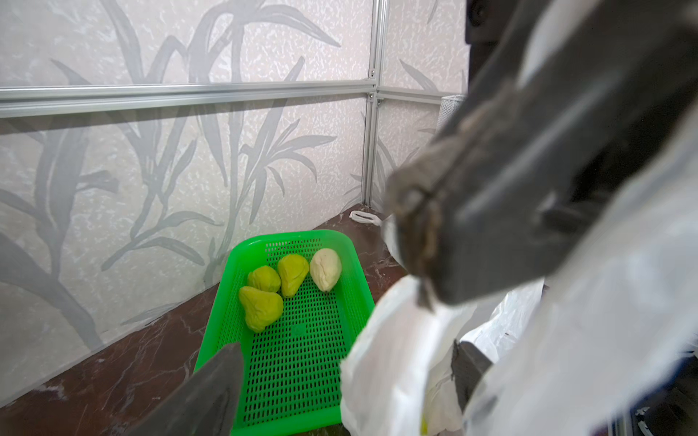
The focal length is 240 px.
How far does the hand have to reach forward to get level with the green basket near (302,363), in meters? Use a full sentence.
The approach depth from the fingertips to the green basket near (302,363) is about 0.215 m.
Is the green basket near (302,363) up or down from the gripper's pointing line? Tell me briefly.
It's down in the gripper's frame.
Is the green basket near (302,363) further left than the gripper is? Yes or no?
Yes
